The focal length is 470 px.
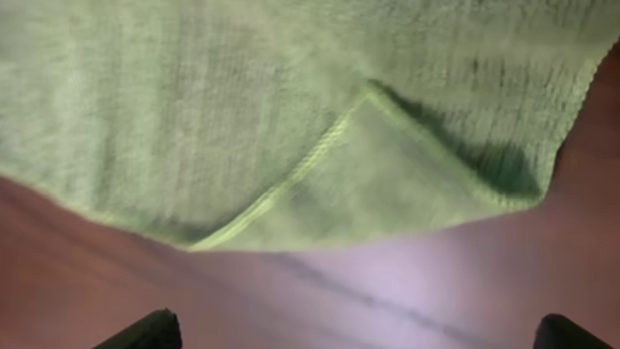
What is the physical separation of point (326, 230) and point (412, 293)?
40 millimetres

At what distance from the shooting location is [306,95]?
0.170 m

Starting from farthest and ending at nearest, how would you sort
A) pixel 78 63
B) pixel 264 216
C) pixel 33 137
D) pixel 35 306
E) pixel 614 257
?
pixel 35 306 > pixel 33 137 > pixel 78 63 > pixel 264 216 > pixel 614 257

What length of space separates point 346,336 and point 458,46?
120mm

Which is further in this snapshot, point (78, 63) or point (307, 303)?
point (78, 63)

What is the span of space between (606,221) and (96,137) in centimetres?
21.1

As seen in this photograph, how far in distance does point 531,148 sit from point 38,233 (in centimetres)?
25.0

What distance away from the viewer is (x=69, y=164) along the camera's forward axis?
0.778 ft

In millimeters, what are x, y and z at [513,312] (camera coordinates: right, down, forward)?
(71, 48, 155)

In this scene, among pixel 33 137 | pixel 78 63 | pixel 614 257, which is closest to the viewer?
pixel 614 257

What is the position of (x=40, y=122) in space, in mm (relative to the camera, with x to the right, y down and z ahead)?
(-130, -25, 239)

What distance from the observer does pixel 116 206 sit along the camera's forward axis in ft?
0.754

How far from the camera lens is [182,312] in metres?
0.228

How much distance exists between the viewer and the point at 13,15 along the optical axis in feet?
0.750

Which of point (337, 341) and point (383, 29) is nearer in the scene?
point (383, 29)

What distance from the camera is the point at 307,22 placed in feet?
0.536

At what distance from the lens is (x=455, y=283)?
0.162 m

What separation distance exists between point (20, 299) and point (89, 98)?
0.143 m

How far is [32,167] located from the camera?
0.821 ft

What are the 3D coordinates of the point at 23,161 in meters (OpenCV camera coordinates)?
(-0.146, -0.007, 0.252)

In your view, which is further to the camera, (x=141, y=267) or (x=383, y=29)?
(x=141, y=267)

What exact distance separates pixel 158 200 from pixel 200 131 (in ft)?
0.140

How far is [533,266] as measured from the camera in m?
0.149
